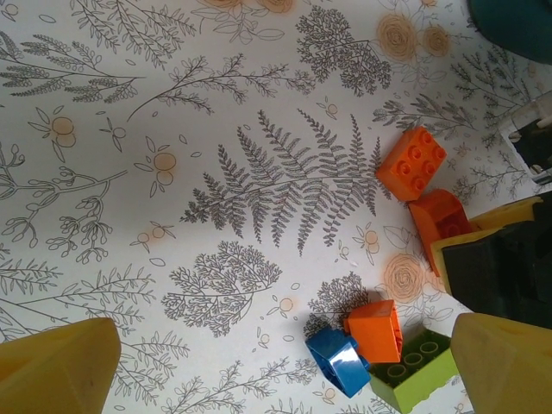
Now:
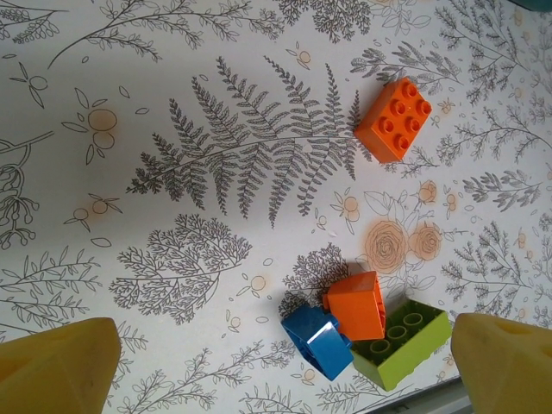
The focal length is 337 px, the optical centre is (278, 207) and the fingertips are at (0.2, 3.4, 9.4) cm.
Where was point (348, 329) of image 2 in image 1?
[366, 351]
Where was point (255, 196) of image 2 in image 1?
[286, 227]
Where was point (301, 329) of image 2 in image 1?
[323, 349]
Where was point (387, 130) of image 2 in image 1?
[404, 172]
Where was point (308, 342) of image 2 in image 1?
[329, 361]
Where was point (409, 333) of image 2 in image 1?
[424, 360]
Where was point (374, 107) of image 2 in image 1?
[394, 151]
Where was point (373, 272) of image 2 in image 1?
[391, 300]
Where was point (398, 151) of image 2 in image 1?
[414, 191]
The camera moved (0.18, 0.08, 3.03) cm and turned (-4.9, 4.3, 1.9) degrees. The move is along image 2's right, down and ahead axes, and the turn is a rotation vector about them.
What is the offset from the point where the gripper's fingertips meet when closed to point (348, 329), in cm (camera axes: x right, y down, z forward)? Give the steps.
In image 1: (366, 351)
Lens distortion: small
Corrected for the turn = (366, 351) rotated by (4.9, -4.3, -1.9) degrees = (341, 314)
Parallax in y = 314 − 329 = -15 px
Pixels from centre = 314 − 207 = 107 px
Depth = (focal length × move down − pixels from centre × move ahead) ÷ parallax = (337 × 0.08 − 107 × 3.03) ÷ (-15) = (26.96 − 324.21) ÷ (-15) = -297.25 ÷ (-15) = 19.8 cm
Right of the camera = (x − centre x) × depth ÷ focal length = (348 − 278) × 19.8 ÷ 337 = 4.1 cm
Down from the camera = (y − centre y) × depth ÷ focal length = (329 − 207) × 19.8 ÷ 337 = 7.2 cm
Offset = (right, down, depth) − fingertips = (4.1, 7.2, 19.8) − (0.2, 3.4, 9.4) = (3.9, 3.8, 10.4) cm
Is that point where the fingertips would close? no
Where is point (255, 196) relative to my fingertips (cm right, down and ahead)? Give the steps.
In image 1: (286, 227)
Lens distortion: small
Corrected for the turn = (286, 227) rotated by (4.9, -4.3, -1.9) degrees = (261, 198)
Parallax in x = 261 − 255 = 6 px, too small to triangulate
Depth ≈ 20.0 cm
Right of the camera = (x − centre x) × depth ÷ focal length = (255 − 278) × 20.0 ÷ 337 = -1.4 cm
Down from the camera = (y − centre y) × depth ÷ focal length = (196 − 207) × 20.0 ÷ 337 = -0.7 cm
Offset = (right, down, depth) − fingertips = (-1.4, -0.7, 20.0) − (0.2, 3.4, 9.4) = (-1.6, -4.1, 10.6) cm
Is that point where the fingertips would close? no
